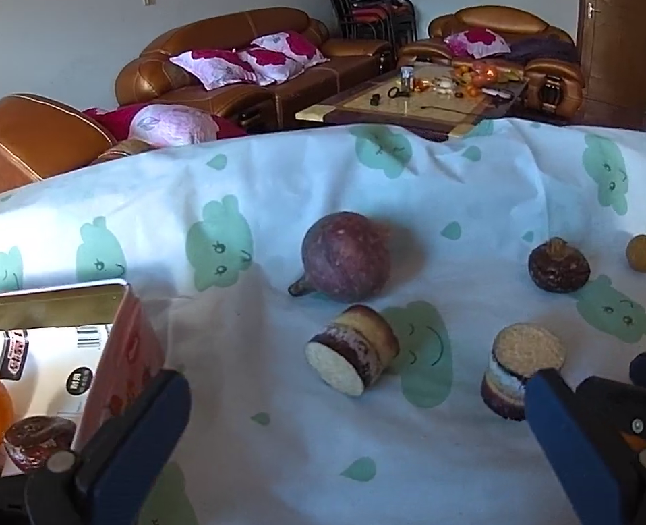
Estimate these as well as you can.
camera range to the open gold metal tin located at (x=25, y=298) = 19 centimetres
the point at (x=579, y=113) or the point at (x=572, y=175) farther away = The point at (x=579, y=113)
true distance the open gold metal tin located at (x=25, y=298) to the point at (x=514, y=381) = 26 centimetres
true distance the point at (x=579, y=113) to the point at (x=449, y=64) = 118 centimetres
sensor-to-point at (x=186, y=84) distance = 215 centimetres
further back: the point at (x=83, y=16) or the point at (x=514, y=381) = The point at (x=83, y=16)
